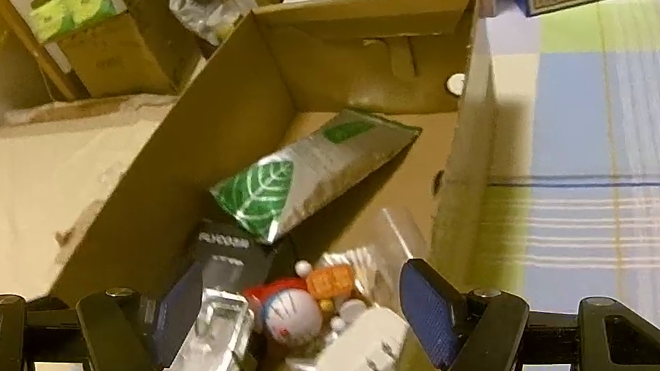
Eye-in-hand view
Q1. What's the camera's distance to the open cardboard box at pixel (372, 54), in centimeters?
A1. 45.5

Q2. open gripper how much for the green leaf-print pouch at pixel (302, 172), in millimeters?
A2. 56

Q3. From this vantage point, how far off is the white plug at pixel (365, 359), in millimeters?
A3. 283

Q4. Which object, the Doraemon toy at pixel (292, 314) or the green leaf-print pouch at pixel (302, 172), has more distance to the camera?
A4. green leaf-print pouch

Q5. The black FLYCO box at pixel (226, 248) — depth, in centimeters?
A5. 37.6

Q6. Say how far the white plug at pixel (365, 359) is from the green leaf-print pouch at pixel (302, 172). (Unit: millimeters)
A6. 159

